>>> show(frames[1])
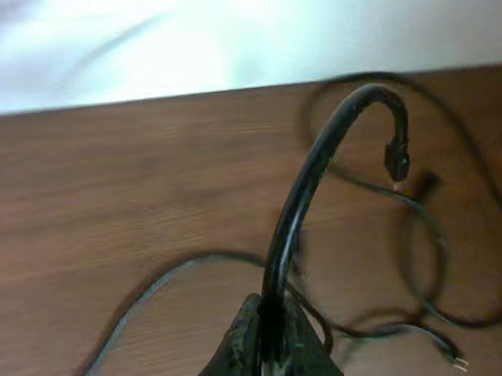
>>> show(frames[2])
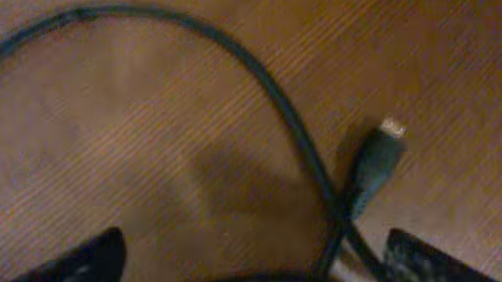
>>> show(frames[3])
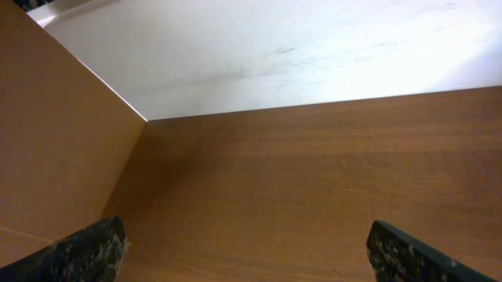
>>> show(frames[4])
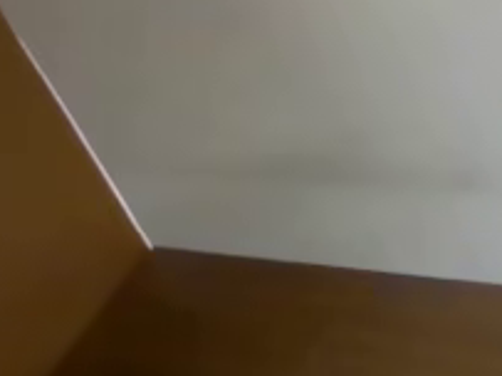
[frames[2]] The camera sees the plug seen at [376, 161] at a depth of 0.12 meters.
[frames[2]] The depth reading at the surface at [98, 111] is 0.13 meters.
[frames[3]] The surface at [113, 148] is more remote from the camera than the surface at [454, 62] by 0.26 meters.
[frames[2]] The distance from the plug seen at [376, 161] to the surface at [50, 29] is 0.18 meters.
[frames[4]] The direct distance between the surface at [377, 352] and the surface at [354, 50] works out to 0.27 meters.
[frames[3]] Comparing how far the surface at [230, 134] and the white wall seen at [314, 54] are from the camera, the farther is the surface at [230, 134].
